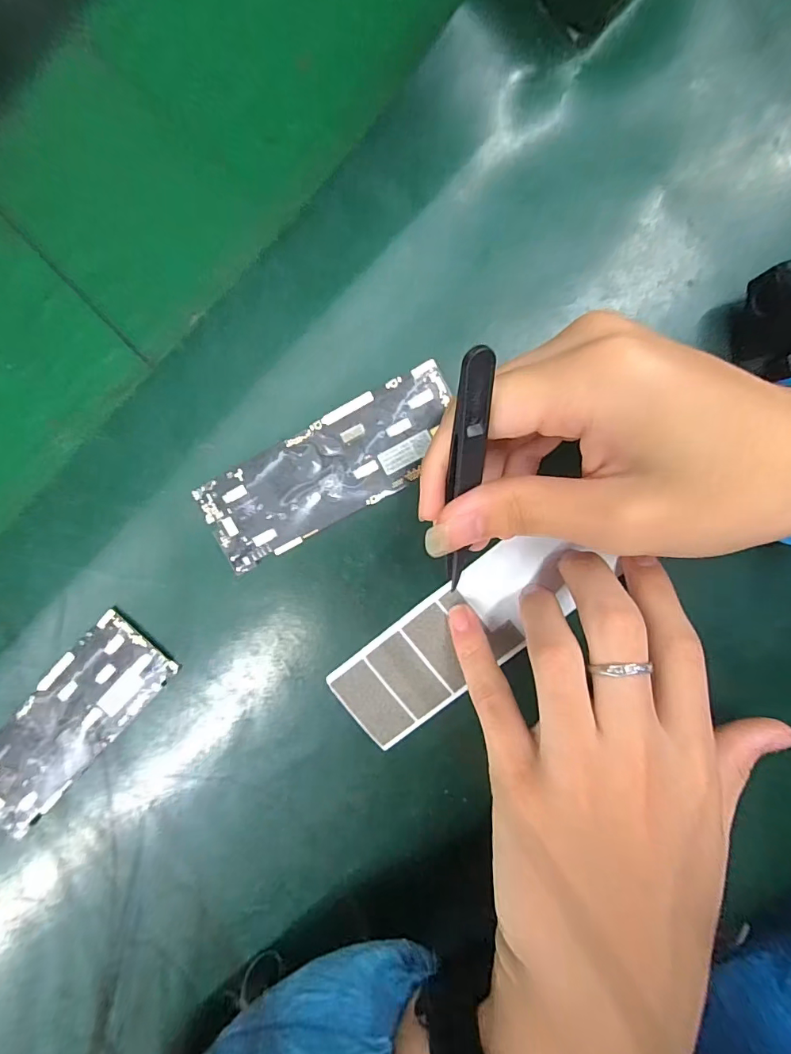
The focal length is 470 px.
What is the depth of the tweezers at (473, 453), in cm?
17.5
